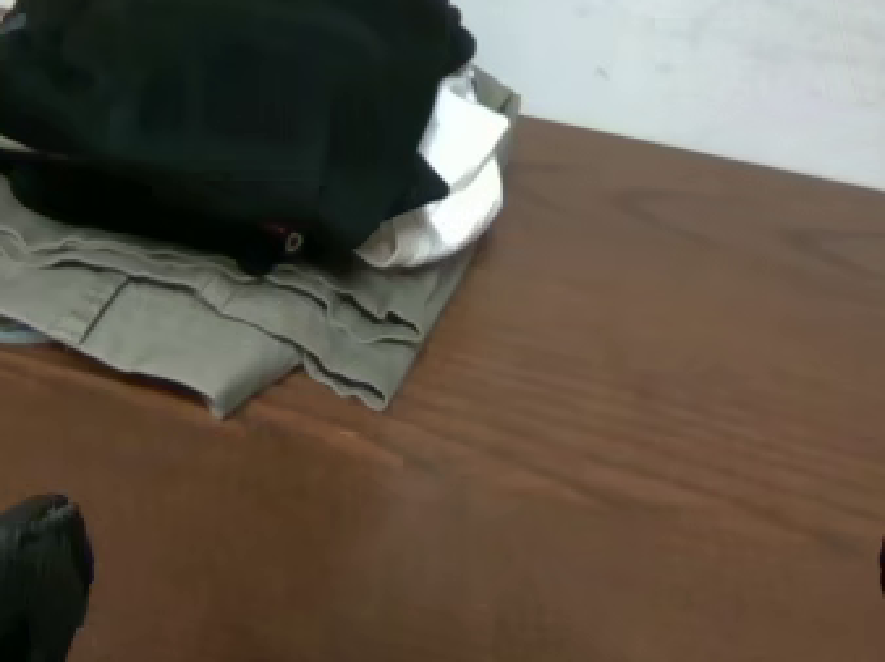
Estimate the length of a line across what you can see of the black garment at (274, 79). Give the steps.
True size ≈ 18.3 cm
Edges: (5, 21), (427, 112)
Size in the image = sqrt((427 - 5)^2 + (112 - 21)^2) = 432 px
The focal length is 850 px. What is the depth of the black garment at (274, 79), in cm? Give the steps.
Distance from the camera = focal length * true size / size in the image = 850 * 18.3 / 432 = 36.0 cm
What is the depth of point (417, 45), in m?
0.419
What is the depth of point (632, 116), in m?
0.602
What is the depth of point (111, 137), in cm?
32.5
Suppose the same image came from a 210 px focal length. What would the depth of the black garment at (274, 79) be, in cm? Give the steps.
Distance from the camera = focal length * true size / size in the image = 210 * 18.3 / 432 = 8.9 cm
